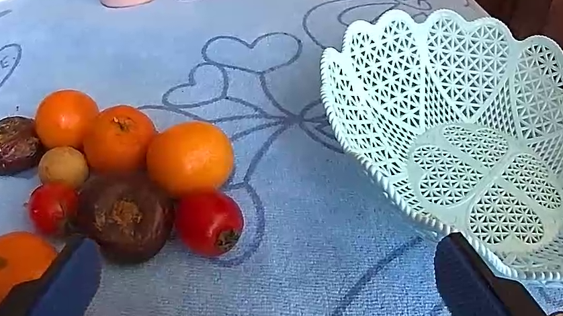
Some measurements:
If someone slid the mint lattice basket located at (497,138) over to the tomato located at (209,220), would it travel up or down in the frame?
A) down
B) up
A
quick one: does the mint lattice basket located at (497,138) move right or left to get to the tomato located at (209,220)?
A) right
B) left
B
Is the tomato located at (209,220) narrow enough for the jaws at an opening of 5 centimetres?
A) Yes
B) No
A
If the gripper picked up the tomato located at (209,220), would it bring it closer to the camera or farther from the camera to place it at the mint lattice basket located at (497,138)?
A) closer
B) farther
B
